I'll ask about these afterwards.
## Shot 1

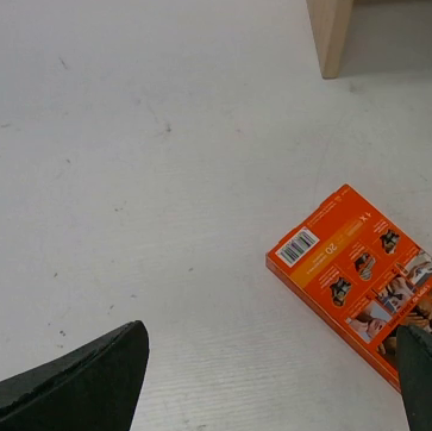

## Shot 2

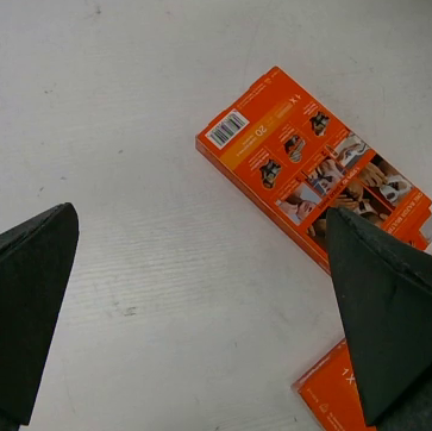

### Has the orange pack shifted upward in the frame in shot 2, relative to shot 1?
yes

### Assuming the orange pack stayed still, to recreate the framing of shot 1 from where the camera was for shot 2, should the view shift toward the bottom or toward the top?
toward the top

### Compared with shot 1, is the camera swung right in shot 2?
yes

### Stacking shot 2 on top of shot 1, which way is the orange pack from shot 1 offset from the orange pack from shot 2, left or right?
right

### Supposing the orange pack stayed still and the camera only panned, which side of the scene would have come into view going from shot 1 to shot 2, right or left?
right

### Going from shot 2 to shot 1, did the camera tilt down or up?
up

